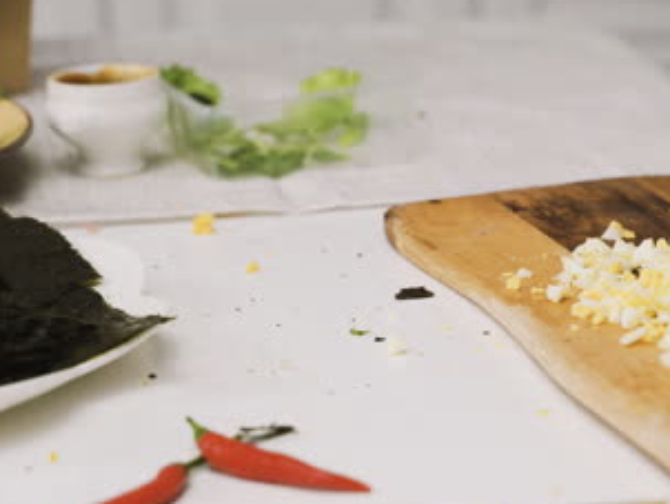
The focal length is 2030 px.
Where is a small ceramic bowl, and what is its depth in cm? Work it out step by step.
Location: (107, 116)
Edges: (49, 78), (154, 145)
Size in the image = sqrt((154 - 49)**2 + (145 - 78)**2) = 125 px
Real size ~ 7.0 cm
Depth = focal length * real size / size in the image = 2030 * 7.0 / 125 = 113.7 cm
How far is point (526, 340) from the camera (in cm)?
87.2
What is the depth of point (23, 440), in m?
0.793
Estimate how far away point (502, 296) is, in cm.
91.9
